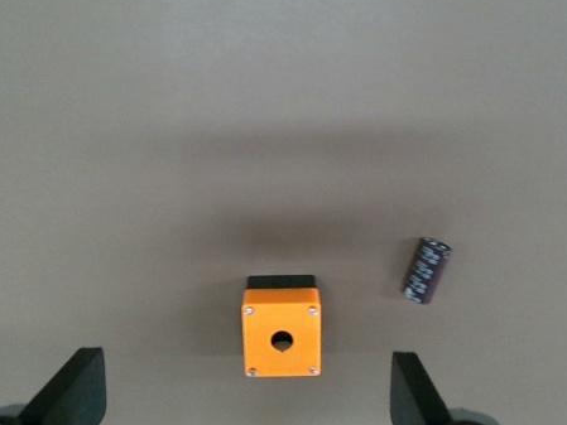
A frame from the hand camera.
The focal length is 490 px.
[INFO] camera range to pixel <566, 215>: 49.4 cm
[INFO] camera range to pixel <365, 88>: 45.5 cm
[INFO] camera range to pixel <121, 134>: 46.8 cm
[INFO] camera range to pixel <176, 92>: 45.6 cm
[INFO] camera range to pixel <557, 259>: 50.9 cm
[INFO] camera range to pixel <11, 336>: 53.6 cm
